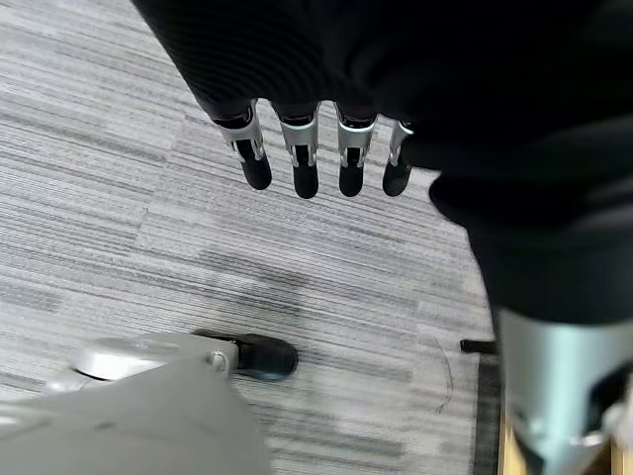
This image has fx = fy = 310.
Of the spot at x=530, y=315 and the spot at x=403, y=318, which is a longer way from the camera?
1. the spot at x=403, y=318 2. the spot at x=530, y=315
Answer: 1. the spot at x=403, y=318
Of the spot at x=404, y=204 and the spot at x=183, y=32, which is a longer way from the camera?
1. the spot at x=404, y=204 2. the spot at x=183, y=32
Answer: 1. the spot at x=404, y=204
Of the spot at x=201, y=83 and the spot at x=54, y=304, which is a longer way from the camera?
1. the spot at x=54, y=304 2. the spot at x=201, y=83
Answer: 1. the spot at x=54, y=304
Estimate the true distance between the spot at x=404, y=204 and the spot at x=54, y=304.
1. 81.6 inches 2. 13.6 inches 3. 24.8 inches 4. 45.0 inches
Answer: 3. 24.8 inches
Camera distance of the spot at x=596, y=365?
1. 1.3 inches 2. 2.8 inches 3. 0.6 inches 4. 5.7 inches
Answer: 2. 2.8 inches
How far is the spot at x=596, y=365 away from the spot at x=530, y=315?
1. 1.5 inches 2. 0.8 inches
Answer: 2. 0.8 inches
